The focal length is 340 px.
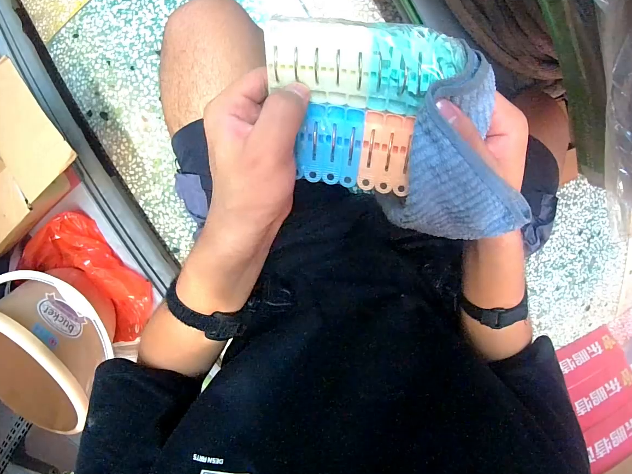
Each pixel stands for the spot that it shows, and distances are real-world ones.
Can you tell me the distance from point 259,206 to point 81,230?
2.009 feet

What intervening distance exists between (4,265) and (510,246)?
89.2 centimetres

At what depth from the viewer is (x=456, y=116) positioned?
7.01 inches

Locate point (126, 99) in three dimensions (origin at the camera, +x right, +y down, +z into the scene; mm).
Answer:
(-427, -335, 651)

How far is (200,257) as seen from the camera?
240mm

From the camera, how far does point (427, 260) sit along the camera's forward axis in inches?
14.19

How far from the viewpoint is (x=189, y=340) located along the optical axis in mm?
287

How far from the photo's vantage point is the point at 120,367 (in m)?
0.270

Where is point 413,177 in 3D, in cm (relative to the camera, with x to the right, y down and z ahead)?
(6.1, -3.6, 19.8)

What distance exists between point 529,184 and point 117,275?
0.791m

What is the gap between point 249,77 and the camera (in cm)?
20.8

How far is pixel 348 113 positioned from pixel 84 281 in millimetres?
714

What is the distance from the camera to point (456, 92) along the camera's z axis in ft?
0.549

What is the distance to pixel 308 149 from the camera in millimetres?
225

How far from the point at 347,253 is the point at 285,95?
8.39 inches

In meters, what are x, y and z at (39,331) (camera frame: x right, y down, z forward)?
(-0.489, 0.169, 0.435)

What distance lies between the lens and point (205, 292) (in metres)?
0.257
